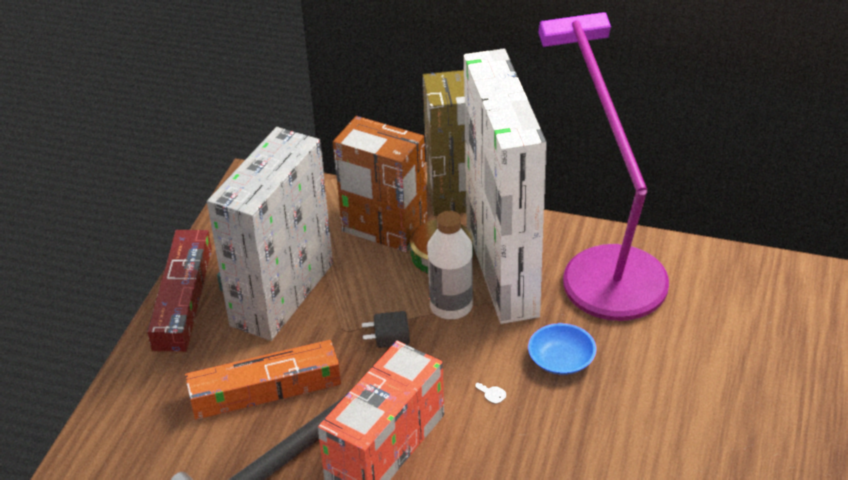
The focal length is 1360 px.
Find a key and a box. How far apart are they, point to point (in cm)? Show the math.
Key: pixel (492, 394), depth ≈ 166.7 cm
Box: pixel (504, 184), depth ≈ 160.3 cm
Difference in the image plane ≈ 25.6 cm
Depth difference = 166.7 - 160.3 = 6.4 cm
Distance = √(difference in the image plane² + depth difference²) = √(25.6² + 6.4²) = 26.4 cm
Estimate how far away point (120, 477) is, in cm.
159.4
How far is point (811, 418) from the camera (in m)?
1.626
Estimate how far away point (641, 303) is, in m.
1.755
